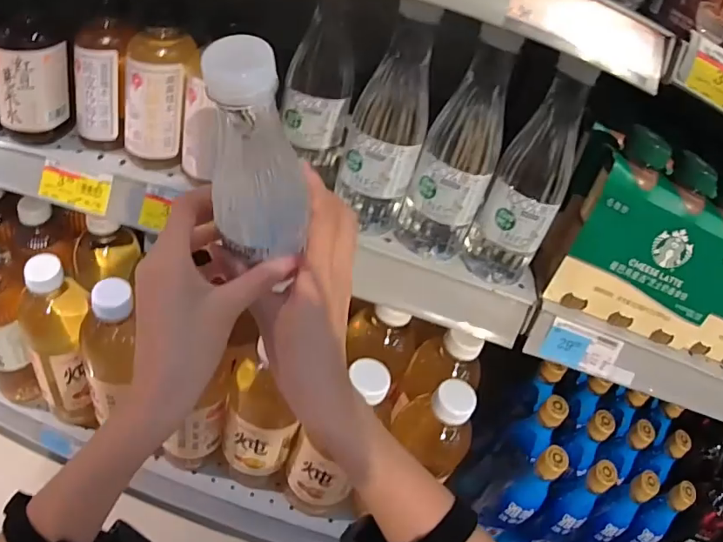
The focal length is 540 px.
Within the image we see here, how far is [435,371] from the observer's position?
570mm

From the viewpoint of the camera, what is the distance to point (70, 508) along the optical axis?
238 mm

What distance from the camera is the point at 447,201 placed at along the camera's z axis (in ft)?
1.368

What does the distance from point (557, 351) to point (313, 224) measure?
0.922 ft

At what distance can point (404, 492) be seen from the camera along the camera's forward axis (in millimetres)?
308

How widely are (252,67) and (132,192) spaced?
0.922 feet

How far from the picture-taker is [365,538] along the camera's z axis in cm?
33.7

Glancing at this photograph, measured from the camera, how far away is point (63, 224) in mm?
545

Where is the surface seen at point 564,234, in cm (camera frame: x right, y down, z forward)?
(18.4, -3.4, 45.8)

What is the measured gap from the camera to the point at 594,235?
1.357 feet

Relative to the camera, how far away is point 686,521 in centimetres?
54.0

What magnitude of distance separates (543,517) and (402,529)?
0.352 meters

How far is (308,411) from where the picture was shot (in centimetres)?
31.1

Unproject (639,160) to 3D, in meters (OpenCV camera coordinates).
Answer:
(0.221, -0.087, 0.374)

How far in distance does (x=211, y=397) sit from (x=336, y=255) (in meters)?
0.270

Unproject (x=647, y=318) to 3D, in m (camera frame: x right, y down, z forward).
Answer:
(0.271, 0.039, 0.449)

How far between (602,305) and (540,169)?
149 millimetres
